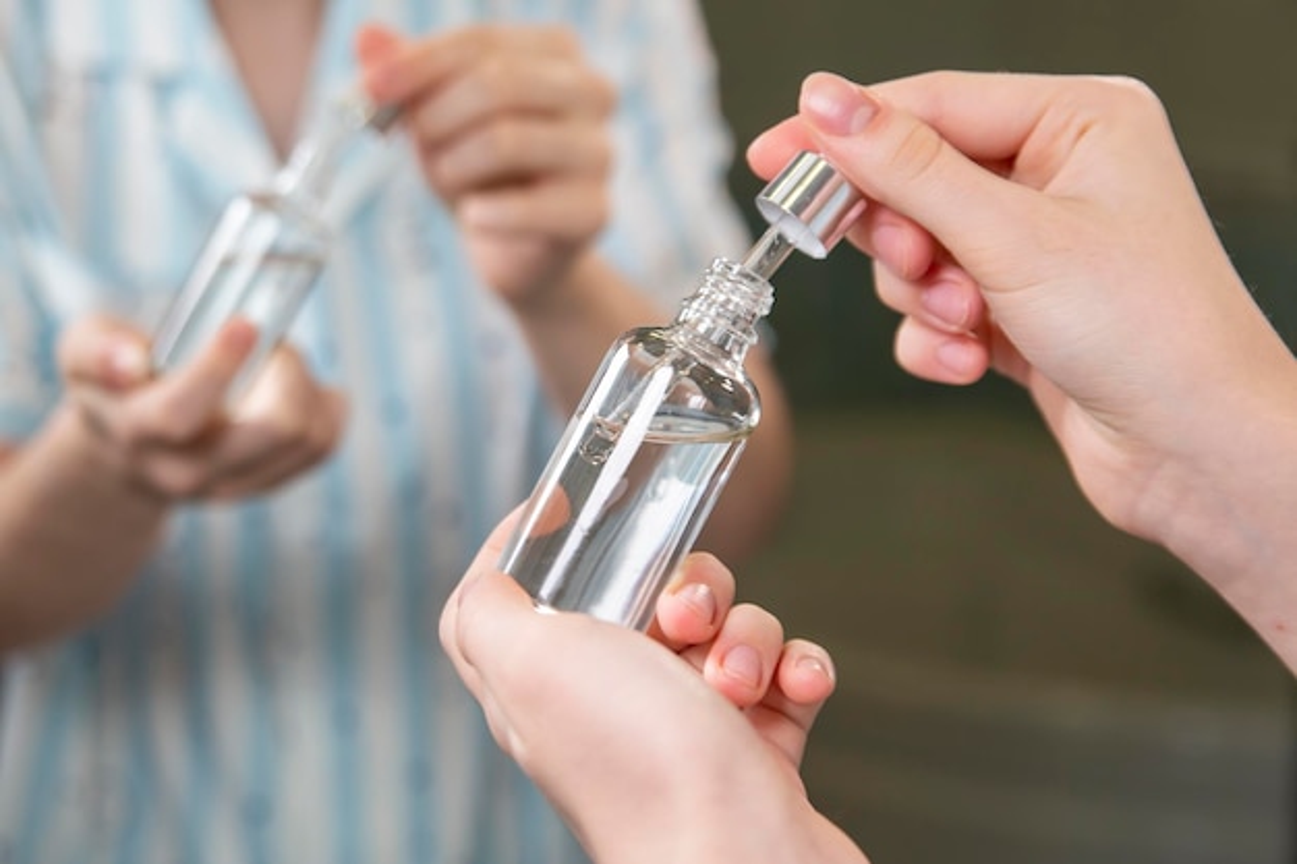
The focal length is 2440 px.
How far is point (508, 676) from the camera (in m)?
0.473
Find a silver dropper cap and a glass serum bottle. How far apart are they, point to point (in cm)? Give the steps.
Silver dropper cap: at (811, 204), depth ≈ 49.8 cm
Glass serum bottle: at (666, 423), depth ≈ 48.8 cm
Gap in the image plane ≈ 5.4 cm
Depth gap = 49.8 - 48.8 = 1.0 cm
Straight-line distance = √(gap in the image plane² + depth gap²) = √(5.4² + 1.0²) = 5.5 cm
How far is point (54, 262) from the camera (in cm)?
73.2
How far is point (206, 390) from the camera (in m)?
0.659
